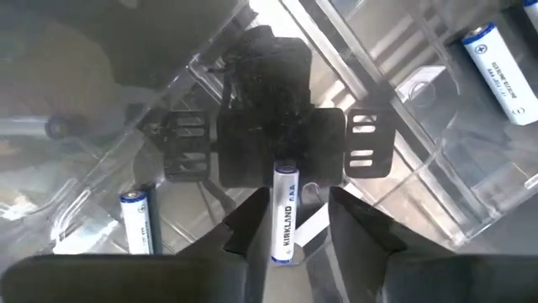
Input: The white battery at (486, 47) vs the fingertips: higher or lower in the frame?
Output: Higher
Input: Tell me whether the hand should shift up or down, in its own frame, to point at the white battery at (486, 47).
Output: Up
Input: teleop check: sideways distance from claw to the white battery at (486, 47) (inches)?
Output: Right by 2.7in
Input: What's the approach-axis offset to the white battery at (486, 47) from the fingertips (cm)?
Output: Around 1.2cm
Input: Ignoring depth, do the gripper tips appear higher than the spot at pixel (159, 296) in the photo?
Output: Yes
